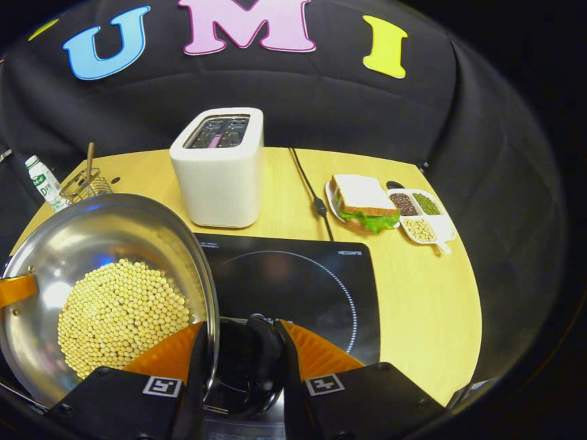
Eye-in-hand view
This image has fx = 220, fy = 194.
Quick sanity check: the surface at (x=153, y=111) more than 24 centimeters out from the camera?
Yes.
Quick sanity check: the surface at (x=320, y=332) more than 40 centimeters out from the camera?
No.
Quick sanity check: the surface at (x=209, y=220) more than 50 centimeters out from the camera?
No.
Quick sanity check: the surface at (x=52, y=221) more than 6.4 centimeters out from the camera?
Yes.
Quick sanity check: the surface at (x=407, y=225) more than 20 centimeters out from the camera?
Yes.
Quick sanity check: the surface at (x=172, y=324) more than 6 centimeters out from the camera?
Yes.
